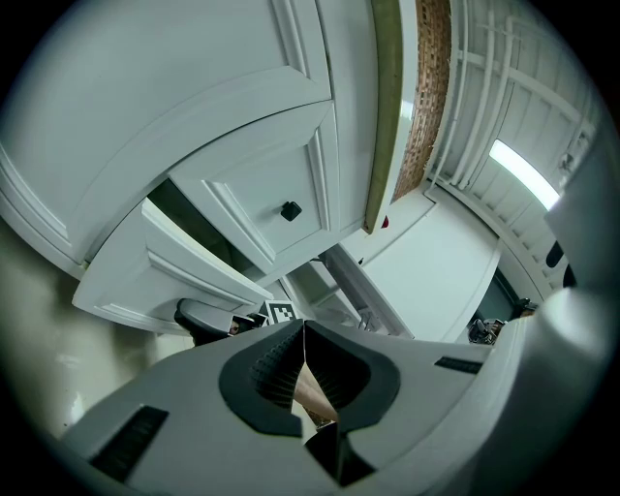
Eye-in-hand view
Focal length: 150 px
Between the black knob @ x=291, y=210 and the spot at x=308, y=161, what's the distance?
Answer:
It's about 8.0 cm.
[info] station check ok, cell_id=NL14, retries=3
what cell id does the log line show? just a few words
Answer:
cell id NL14
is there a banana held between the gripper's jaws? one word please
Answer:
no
Depth of the black knob @ x=291, y=210 from the viewer?
Answer:
It's roughly 22.7 cm from the lens.
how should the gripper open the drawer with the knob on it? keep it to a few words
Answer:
grip the knob and pull gently
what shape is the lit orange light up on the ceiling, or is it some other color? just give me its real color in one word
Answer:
white
Does the spot at x=308, y=161 appear closer to the camera than the spot at x=249, y=242 in this picture?
Answer:
Yep.
